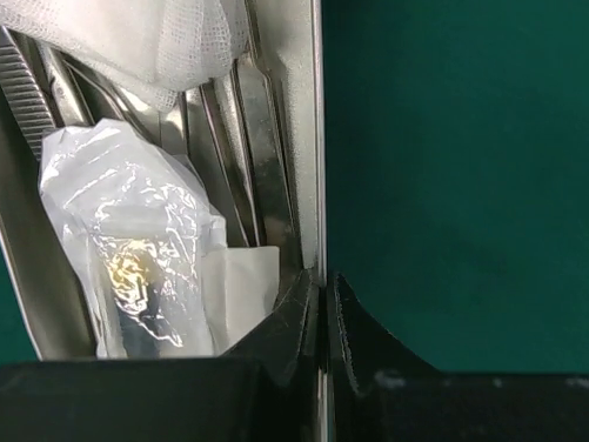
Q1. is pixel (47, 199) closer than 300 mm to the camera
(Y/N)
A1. Y

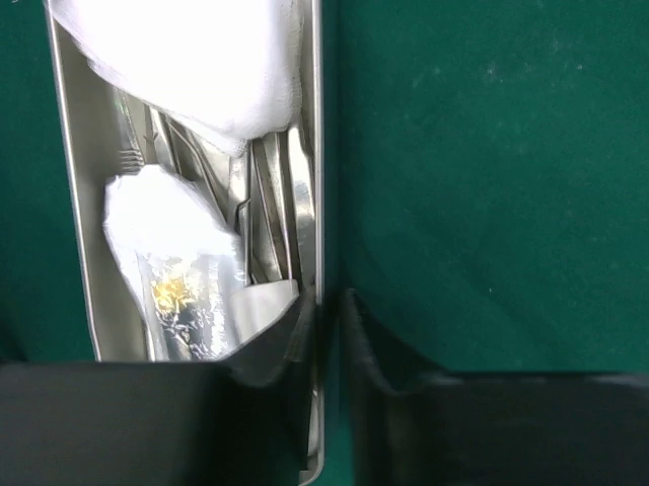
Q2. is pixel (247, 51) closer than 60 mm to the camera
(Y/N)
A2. N

